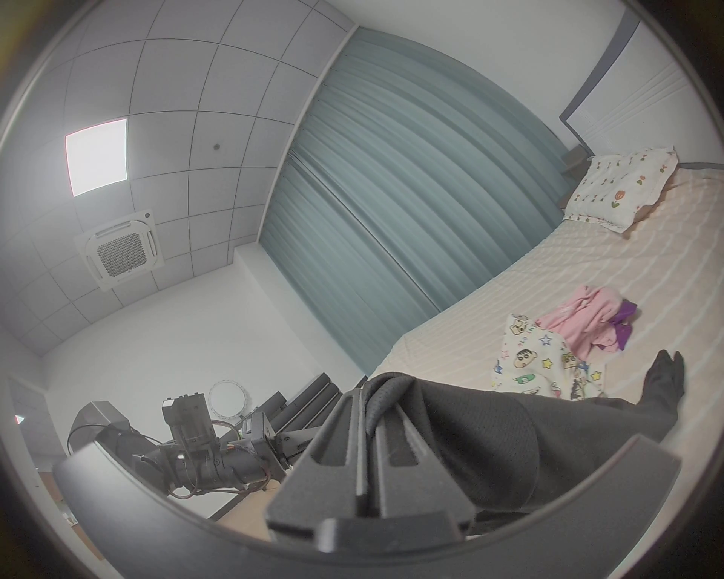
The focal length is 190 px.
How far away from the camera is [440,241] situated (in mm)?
1573

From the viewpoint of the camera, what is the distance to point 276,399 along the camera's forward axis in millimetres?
2022

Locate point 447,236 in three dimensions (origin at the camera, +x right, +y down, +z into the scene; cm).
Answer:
(72.0, -45.0, 152.0)

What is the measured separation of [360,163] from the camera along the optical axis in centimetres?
166.9

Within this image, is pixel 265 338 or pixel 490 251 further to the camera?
pixel 265 338

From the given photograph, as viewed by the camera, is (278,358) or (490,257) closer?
(490,257)

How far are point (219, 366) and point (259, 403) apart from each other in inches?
28.65

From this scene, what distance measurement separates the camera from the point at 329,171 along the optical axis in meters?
1.88

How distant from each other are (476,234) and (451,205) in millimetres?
305

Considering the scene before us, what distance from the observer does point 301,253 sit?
2.60 m

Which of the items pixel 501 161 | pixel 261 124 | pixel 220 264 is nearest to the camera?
pixel 501 161

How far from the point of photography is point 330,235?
220.9 centimetres

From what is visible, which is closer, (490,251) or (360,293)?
(490,251)

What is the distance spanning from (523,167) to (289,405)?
3.22 metres

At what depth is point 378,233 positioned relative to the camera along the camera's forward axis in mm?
1866

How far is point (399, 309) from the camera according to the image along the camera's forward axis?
206.9 cm

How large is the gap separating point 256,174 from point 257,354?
241.5cm

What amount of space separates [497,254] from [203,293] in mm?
3717

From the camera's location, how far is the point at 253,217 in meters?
2.61

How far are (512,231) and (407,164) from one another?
3.297 feet

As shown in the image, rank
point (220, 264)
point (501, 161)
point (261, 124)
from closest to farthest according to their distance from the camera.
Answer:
point (501, 161) < point (261, 124) < point (220, 264)

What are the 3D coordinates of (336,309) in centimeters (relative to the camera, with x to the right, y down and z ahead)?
(-33.9, 26.5, 264.0)

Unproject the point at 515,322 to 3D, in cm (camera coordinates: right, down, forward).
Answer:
(37.9, 7.9, 40.2)
